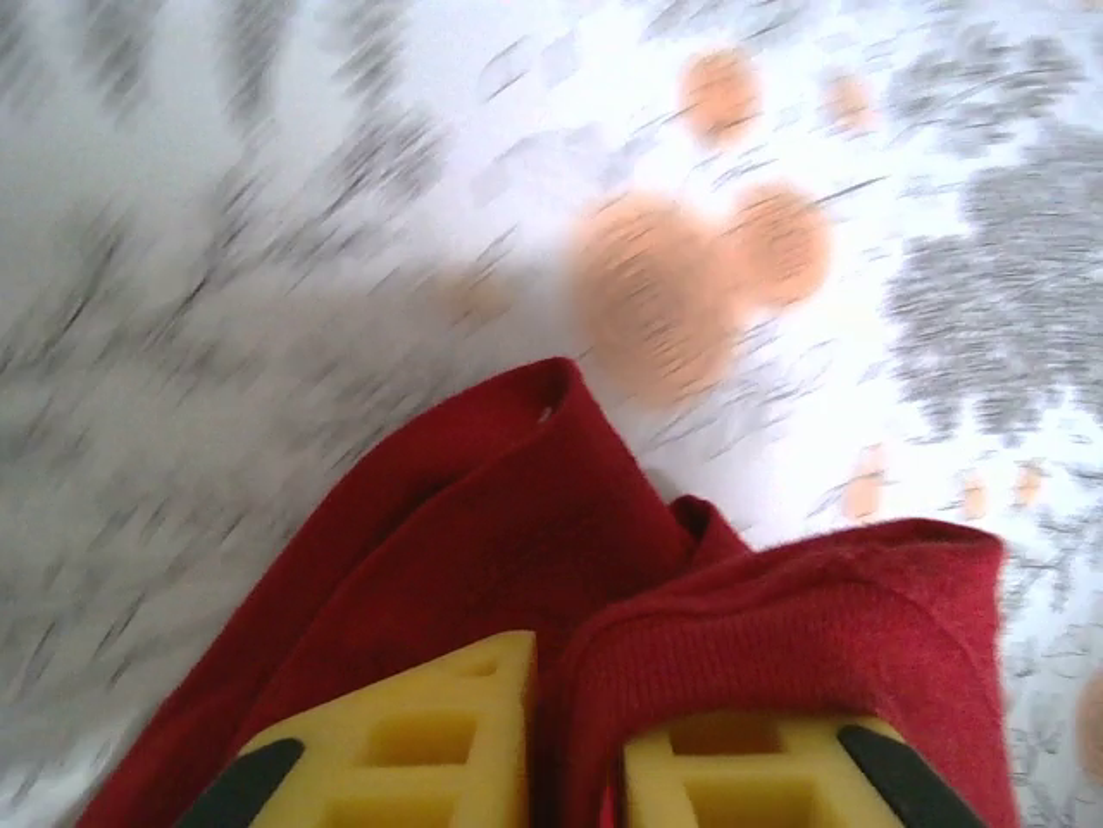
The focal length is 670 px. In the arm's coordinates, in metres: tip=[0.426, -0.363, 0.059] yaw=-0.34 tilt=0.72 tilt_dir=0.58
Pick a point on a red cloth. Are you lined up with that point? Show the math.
Red cloth: at (500, 516)
Where the gripper would land if lowered straight down: (500, 627)
Gap right in the picture ≈ 0.000 m
Gap up in the picture ≈ 0.019 m
Picture right, in the arm's axes = (cos(yaw), sin(yaw)) = (cos(-0.34), sin(-0.34)) = (0.943, -0.333)
Picture up, in the arm's axes = (-sin(yaw), cos(yaw)) = (0.333, 0.943)
Move = gap right × picture right + gap up × picture up = 0.000 × (0.943, -0.333) + 0.019 × (0.333, 0.943) = (0.006, 0.018) m
New position = tip + move = (0.426, -0.363) + (0.006, 0.018) = (0.432, -0.345) m
Distance to move = √(0.006² + 0.018²) = 0.019 m
Lined up (within 0.02 m)? 0.019 < 0.02, so yes
